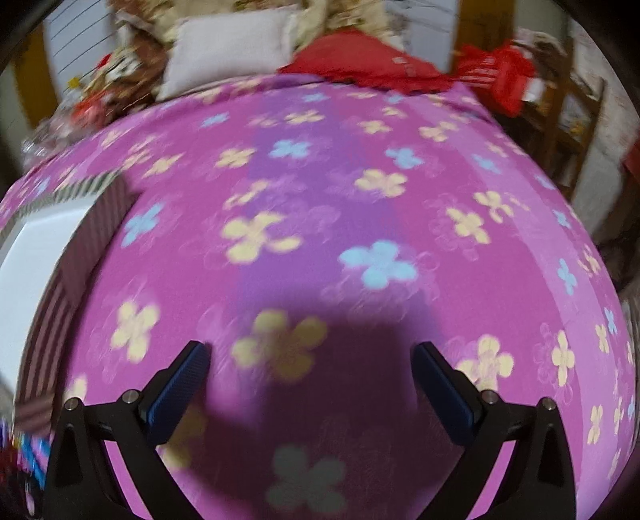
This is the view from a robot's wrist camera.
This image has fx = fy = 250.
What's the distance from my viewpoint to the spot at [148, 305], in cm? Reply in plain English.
The range from the camera to the spot at [148, 305] is 12.6 cm.
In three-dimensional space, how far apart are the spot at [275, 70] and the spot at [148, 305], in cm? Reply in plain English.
In the real scene, the spot at [275, 70] and the spot at [148, 305] are separated by 68.4 cm, point to point.
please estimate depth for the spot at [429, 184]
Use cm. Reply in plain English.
Measured from the camera, the spot at [429, 184] is 18.6 cm away.
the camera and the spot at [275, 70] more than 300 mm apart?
yes
